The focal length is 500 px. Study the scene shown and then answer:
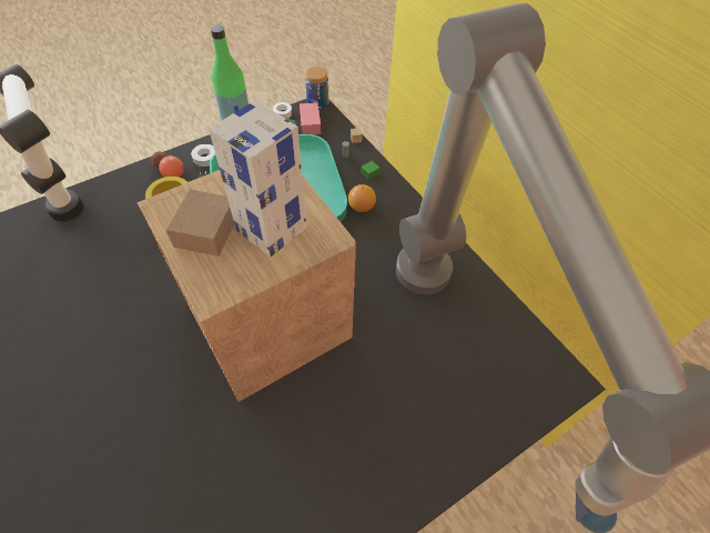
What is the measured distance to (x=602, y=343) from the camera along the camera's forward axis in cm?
57.7

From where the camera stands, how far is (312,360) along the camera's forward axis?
97.8 cm

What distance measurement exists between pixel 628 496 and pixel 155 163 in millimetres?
1168

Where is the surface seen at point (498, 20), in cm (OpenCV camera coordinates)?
(17.2, -29.4, 59.9)

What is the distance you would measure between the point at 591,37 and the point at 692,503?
158.5 cm

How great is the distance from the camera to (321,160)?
1.292 m

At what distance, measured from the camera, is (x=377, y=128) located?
8.929ft

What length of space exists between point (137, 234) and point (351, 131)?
59.4cm

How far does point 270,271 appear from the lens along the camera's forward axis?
0.725 meters

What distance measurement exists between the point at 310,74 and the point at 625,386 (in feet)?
3.599

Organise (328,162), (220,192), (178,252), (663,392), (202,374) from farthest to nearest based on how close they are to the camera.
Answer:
1. (328,162)
2. (202,374)
3. (220,192)
4. (178,252)
5. (663,392)

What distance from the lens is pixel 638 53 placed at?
879mm

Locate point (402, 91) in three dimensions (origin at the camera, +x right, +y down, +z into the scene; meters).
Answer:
(0.147, -0.545, 1.560)

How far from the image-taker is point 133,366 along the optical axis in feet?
3.155

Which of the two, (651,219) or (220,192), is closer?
(220,192)

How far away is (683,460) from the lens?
528 millimetres

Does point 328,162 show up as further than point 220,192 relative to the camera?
Yes
